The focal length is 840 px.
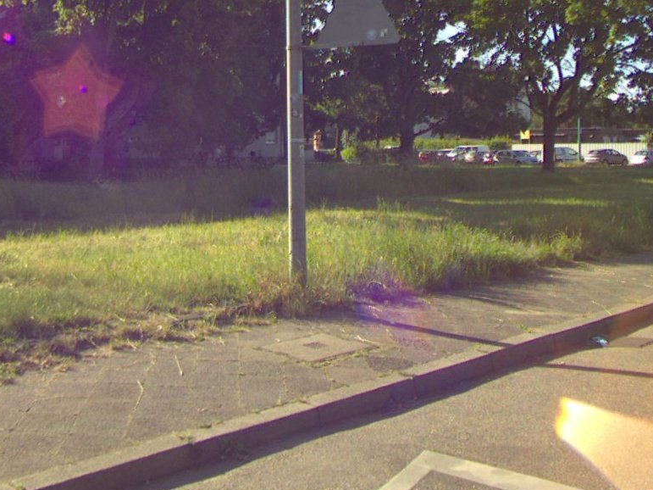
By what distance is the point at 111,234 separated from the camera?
437 inches

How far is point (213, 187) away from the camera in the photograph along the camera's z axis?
1897 cm

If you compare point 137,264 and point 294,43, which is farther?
point 137,264

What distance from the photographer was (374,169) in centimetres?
2502

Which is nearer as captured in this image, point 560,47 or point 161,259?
point 161,259

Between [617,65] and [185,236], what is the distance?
32.5 meters

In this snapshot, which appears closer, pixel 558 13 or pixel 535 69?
pixel 535 69

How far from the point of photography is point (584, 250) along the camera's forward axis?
1226cm

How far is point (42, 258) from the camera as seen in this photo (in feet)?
29.3

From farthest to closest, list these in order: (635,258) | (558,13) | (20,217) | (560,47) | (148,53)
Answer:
(558,13)
(560,47)
(148,53)
(20,217)
(635,258)

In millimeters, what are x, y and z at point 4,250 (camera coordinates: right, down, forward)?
(-3598, 97, 9060)

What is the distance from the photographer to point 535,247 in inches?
452

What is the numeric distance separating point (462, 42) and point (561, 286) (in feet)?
153

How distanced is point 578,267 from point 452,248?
2224mm

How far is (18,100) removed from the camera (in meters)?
33.0

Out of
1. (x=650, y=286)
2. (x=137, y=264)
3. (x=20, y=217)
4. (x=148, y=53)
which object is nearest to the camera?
(x=137, y=264)

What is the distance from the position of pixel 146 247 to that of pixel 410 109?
45728mm

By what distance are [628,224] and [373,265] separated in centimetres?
616

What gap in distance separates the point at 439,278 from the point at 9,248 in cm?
488

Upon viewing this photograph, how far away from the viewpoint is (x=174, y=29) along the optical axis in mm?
22294

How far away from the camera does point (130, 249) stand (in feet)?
32.7

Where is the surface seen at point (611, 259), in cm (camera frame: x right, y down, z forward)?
(362, 14, 1203)

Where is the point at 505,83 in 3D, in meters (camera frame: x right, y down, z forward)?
(8.65, -7.78, 43.61)
